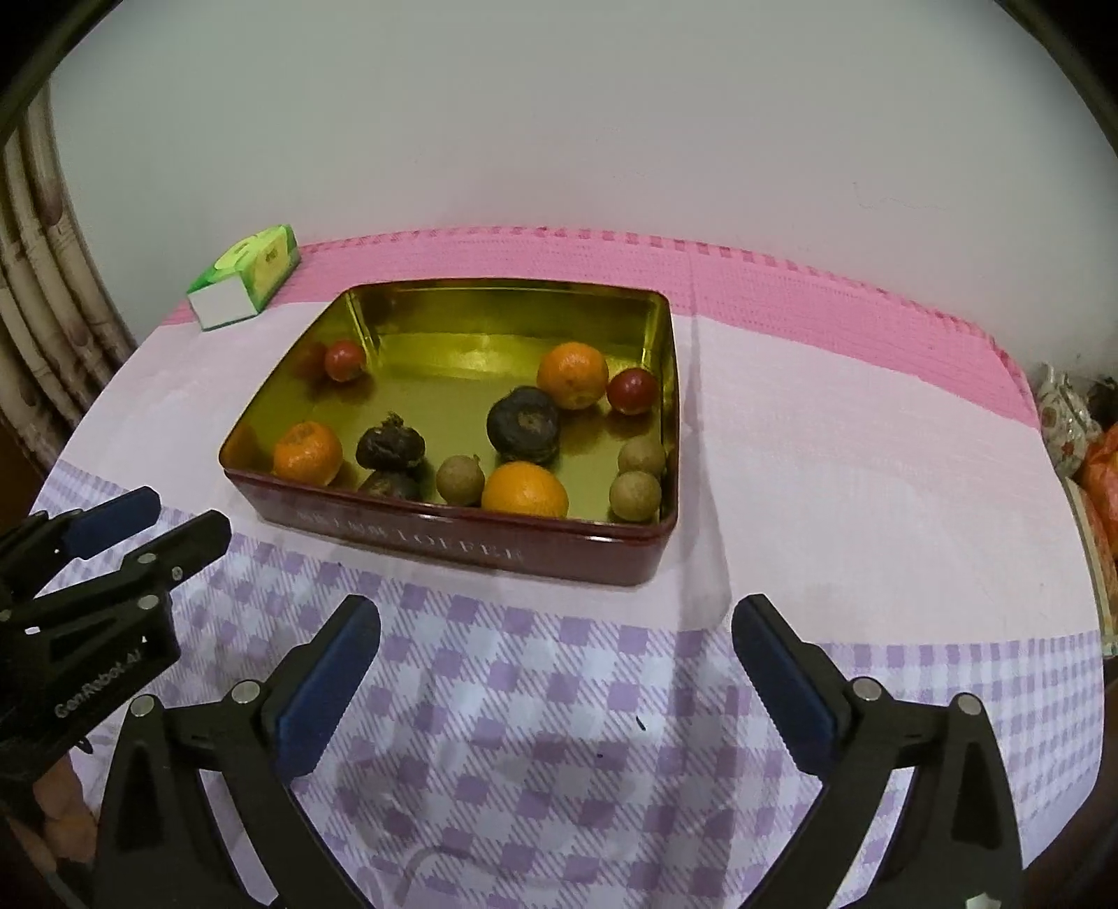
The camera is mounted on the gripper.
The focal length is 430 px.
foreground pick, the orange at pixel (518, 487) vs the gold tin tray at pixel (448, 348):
the orange
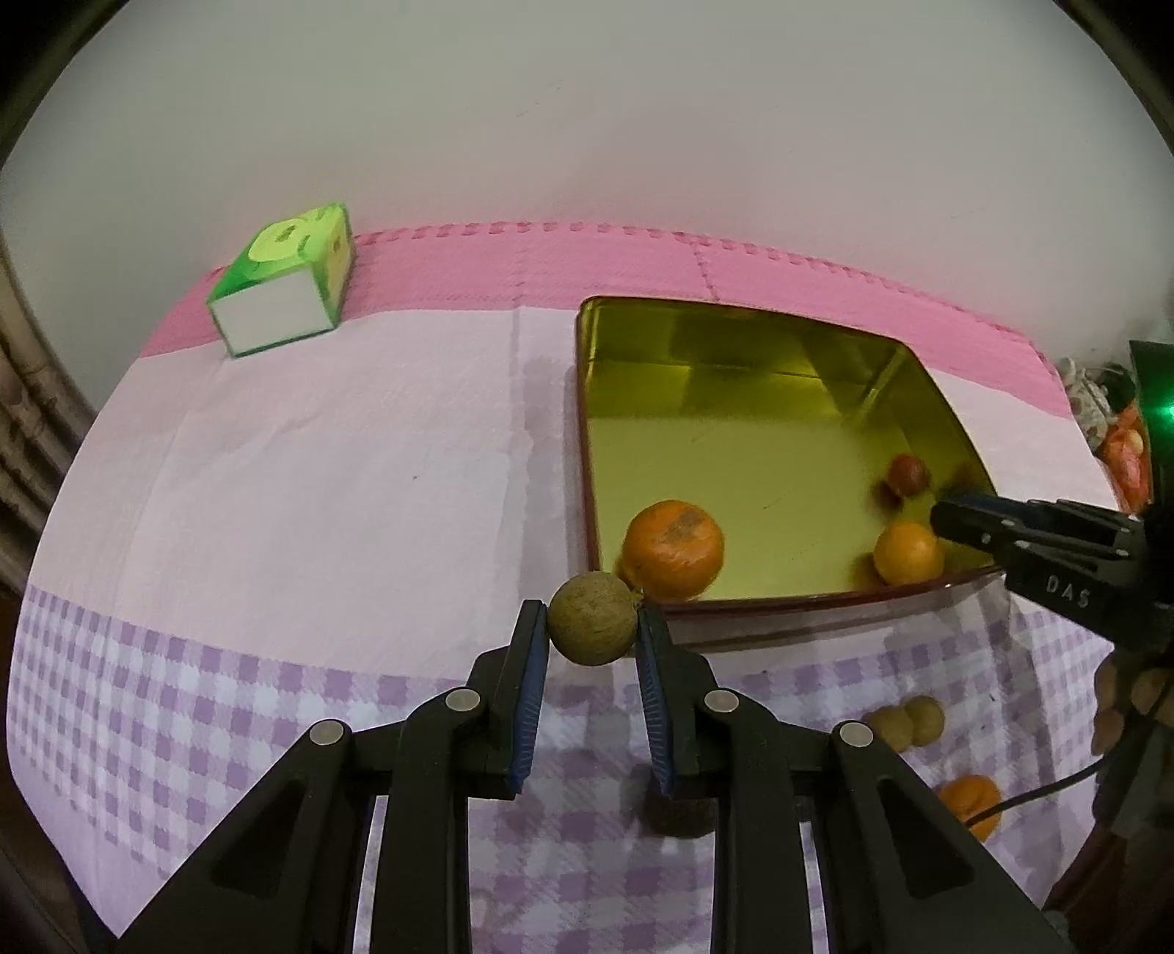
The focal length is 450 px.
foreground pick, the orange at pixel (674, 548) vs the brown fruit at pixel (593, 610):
the brown fruit
